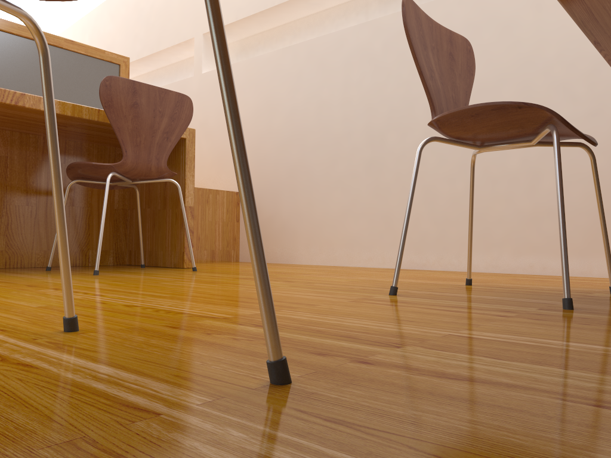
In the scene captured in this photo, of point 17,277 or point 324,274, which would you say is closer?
point 17,277

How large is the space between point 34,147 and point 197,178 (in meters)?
1.29

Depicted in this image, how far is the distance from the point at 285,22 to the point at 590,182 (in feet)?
6.79

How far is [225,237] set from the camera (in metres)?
3.07

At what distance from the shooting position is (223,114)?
3.28 meters

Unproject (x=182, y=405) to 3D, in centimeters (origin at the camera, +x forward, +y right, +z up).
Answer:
(37, -9, -12)

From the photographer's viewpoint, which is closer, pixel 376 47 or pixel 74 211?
pixel 74 211

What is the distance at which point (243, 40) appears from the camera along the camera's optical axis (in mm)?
3508

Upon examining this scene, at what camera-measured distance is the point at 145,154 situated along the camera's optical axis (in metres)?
1.95

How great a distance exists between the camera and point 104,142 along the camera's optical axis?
2.38 meters

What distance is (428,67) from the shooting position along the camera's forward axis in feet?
4.14

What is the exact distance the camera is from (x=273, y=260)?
2.97 meters

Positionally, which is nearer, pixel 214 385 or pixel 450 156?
pixel 214 385

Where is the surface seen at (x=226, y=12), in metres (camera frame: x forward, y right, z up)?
(3.29, -0.49, 1.35)

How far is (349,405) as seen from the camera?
0.37m

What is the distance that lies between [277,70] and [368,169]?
876 mm

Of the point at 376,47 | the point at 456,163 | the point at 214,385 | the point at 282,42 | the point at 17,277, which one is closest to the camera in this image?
the point at 214,385

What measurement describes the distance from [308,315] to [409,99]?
1.83 meters

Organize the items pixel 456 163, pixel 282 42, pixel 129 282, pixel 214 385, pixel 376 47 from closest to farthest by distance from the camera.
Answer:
pixel 214 385, pixel 129 282, pixel 456 163, pixel 376 47, pixel 282 42

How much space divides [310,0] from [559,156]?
230cm

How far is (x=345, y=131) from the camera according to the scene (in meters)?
2.67

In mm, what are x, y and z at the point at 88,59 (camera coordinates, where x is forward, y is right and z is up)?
(2455, -1006, 788)

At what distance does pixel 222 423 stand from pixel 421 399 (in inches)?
5.8
